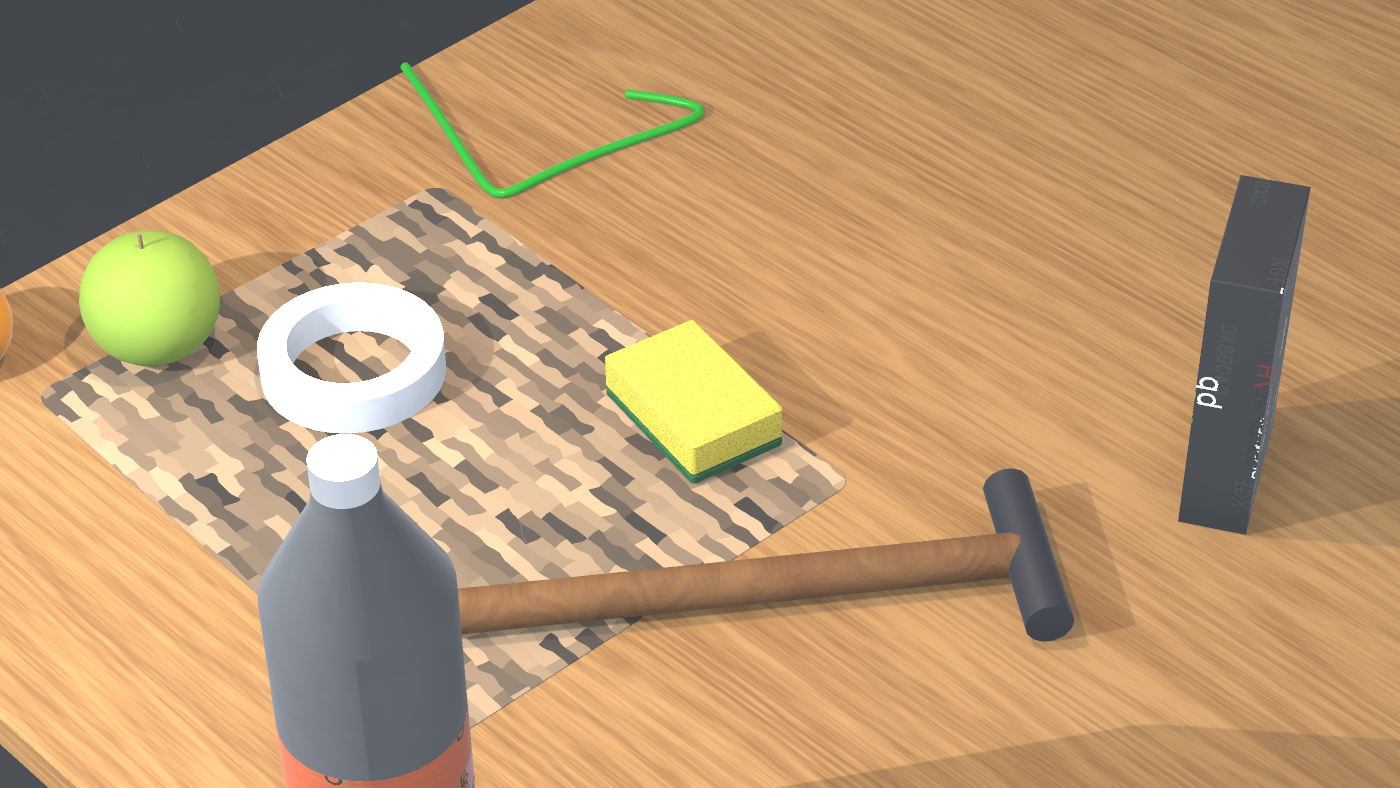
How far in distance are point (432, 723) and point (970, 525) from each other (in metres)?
0.449

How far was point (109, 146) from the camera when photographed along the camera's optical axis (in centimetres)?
307.4

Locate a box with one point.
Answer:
(1242, 353)

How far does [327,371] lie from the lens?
1.778m

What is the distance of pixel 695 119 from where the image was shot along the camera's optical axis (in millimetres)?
1962

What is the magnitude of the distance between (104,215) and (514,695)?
1.532 m

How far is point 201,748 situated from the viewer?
5.093 ft

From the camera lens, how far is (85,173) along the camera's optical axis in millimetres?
3039

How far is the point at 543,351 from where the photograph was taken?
5.874ft

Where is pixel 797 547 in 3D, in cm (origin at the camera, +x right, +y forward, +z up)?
(5.5, 166.2, -8.6)

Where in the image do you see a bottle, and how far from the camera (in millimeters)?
(364, 638), 1276 millimeters

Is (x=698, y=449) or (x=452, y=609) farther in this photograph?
(x=698, y=449)

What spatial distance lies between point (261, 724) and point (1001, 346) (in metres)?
0.513

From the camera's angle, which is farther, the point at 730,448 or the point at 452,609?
the point at 730,448

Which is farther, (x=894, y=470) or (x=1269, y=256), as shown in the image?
(x=894, y=470)

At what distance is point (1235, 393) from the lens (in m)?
1.603

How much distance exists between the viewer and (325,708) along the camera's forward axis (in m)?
1.300

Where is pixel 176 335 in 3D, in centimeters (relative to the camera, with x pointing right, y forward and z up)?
(-30.7, 174.4, 3.4)

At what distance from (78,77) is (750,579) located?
1.759m
